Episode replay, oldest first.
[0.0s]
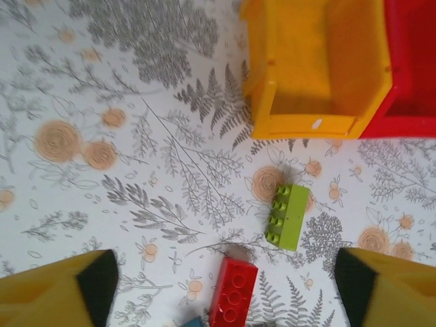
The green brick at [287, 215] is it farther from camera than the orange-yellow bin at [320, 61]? no
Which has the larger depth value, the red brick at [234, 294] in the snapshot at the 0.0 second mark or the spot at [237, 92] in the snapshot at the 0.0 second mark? the spot at [237, 92] in the snapshot at the 0.0 second mark
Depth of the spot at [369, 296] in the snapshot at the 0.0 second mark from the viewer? 7.3 centimetres
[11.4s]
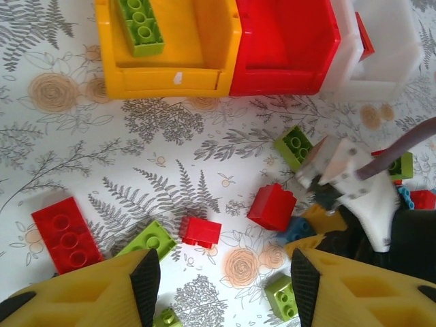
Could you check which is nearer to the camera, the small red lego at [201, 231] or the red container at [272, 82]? the small red lego
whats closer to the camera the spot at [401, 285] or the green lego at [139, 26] the spot at [401, 285]
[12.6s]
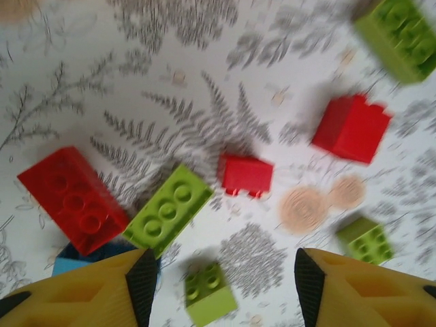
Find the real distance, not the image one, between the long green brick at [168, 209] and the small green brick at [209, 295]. 6.4 centimetres
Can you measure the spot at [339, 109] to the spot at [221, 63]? 9.0 centimetres
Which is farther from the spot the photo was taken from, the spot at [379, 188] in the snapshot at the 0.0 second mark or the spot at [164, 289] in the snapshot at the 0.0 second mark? the spot at [379, 188] in the snapshot at the 0.0 second mark
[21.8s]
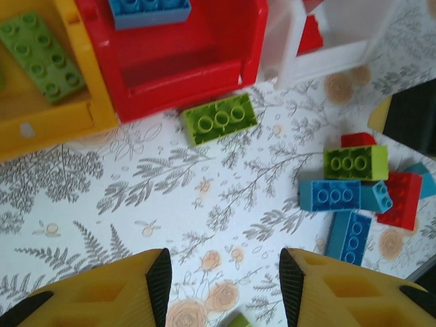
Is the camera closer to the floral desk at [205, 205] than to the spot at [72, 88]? no
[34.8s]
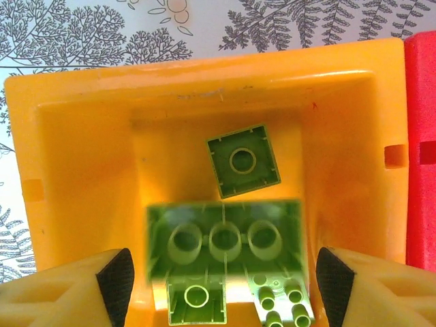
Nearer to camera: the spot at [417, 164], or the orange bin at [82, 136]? the spot at [417, 164]
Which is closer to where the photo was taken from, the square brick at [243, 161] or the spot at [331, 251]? the spot at [331, 251]
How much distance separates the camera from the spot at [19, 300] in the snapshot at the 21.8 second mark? 19.9 centimetres
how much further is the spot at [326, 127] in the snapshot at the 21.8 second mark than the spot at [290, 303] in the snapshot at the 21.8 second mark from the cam 21.4 centimetres
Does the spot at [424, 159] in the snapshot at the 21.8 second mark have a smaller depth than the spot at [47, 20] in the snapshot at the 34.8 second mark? no
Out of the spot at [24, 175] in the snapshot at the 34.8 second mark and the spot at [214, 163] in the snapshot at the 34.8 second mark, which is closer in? the spot at [24, 175] in the snapshot at the 34.8 second mark
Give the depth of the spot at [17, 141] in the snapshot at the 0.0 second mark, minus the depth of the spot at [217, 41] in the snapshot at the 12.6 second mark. 5.9 centimetres
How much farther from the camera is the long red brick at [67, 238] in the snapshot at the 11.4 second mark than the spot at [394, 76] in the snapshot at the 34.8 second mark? 13.5 centimetres
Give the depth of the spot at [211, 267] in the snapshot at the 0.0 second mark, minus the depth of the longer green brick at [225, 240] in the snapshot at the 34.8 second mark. 12.2 centimetres
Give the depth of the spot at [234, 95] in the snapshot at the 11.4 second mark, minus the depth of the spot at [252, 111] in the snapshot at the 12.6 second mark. 9.1 centimetres
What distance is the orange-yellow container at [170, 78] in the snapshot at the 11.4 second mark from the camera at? 24.8 centimetres
